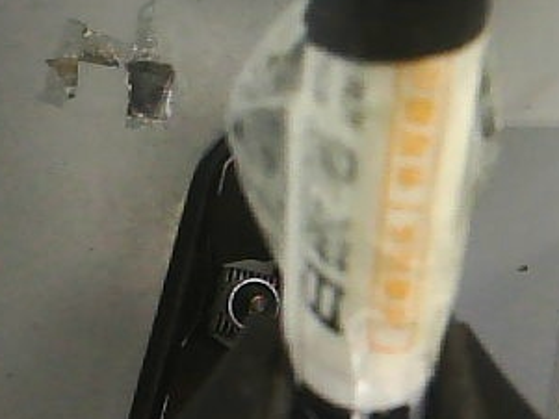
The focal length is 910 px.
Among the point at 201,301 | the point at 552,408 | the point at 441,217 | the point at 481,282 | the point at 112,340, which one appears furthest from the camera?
the point at 112,340

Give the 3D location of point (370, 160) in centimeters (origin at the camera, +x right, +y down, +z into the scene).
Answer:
(0.8, -0.4, 7.9)

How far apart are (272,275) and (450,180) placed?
2.599ft

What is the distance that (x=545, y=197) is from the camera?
584mm

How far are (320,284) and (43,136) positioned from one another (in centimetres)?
94.0

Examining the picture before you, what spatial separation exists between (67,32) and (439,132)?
38.35 inches

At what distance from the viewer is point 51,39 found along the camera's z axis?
999 millimetres

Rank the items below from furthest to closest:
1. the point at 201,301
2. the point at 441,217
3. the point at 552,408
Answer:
the point at 201,301, the point at 552,408, the point at 441,217

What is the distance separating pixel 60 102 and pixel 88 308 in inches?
8.73

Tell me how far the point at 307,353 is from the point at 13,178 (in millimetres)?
929

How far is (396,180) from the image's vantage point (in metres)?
0.079

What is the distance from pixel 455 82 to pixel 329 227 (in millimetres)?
19

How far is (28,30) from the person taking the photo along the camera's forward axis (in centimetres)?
99.3

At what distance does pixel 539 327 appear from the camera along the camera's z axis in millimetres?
560

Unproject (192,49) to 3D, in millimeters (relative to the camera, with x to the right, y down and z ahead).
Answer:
(-98, -181, 1035)

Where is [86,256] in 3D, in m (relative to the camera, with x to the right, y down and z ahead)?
(-0.205, 0.050, 0.999)

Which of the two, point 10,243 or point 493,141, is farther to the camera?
point 10,243

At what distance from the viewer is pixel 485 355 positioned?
0.354 feet

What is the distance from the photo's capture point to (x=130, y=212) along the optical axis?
1.012 metres

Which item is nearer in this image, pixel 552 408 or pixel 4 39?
pixel 552 408

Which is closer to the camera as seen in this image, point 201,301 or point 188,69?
point 201,301

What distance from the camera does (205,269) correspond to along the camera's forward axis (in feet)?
3.101

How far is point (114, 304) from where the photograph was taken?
1003mm
